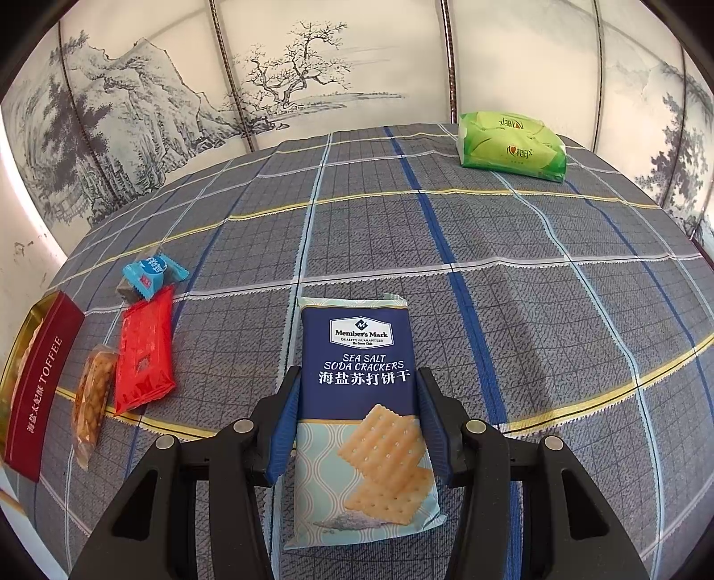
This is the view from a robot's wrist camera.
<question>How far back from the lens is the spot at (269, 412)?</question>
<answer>0.086m</answer>
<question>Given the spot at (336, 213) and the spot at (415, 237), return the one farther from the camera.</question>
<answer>the spot at (336, 213)</answer>
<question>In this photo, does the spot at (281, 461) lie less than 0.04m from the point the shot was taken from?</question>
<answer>no</answer>
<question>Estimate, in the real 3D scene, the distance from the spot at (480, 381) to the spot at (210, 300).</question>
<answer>0.189m</answer>
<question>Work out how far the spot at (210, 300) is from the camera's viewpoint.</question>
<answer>0.188m</answer>
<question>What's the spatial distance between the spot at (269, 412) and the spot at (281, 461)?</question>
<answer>0.018m</answer>
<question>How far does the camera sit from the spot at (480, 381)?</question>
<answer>0.122m</answer>
